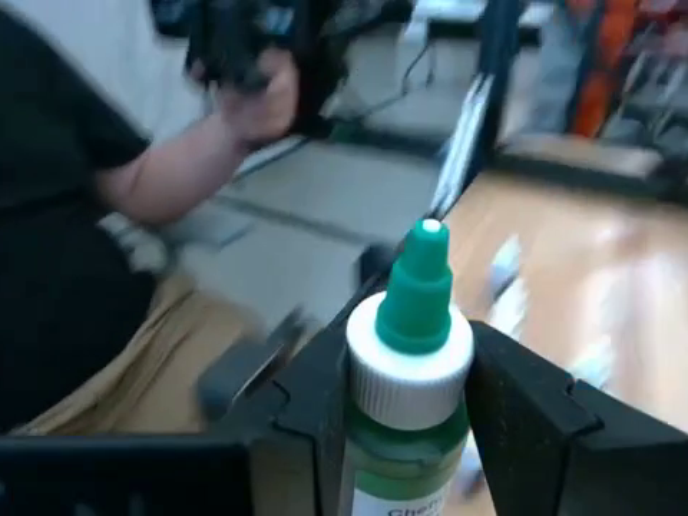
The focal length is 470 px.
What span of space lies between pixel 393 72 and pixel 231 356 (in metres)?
4.20

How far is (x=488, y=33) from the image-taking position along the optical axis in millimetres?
480

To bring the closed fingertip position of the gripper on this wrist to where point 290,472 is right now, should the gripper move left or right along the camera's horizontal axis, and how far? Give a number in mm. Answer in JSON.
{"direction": "left", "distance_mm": 21}

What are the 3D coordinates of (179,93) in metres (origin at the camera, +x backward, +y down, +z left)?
(-2.199, -0.766, 0.764)

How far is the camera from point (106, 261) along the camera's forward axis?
0.61 metres

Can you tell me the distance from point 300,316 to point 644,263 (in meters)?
0.31

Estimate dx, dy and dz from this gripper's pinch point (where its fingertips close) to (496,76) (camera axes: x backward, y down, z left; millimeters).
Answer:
(-389, -215, -151)

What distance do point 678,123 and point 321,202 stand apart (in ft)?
5.03

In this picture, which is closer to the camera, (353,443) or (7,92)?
(353,443)

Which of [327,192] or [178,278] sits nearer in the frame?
[178,278]

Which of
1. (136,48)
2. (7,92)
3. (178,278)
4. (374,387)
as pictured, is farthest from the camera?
(136,48)

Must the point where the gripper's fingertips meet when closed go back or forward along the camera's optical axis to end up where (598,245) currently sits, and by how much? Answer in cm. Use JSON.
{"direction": "forward", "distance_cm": 31.1}

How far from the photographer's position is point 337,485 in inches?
3.50

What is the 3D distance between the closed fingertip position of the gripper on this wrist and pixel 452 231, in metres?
0.35

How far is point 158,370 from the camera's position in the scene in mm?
582

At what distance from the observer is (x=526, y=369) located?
0.258ft

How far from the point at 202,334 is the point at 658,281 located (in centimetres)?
50.9

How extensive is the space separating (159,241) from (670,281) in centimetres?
67.8

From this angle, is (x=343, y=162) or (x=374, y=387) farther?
(x=343, y=162)

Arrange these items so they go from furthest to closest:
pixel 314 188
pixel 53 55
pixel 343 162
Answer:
1. pixel 343 162
2. pixel 314 188
3. pixel 53 55

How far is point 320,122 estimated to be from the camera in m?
0.64

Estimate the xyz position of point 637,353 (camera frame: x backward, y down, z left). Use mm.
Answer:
(-302, 64, -196)

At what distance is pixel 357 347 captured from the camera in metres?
0.09

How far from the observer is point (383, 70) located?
13.474 feet

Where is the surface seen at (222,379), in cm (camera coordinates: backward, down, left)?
(-21.8, 5.6, 5.6)

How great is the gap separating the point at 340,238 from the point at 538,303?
66.80 inches

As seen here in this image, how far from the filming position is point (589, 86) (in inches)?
82.03
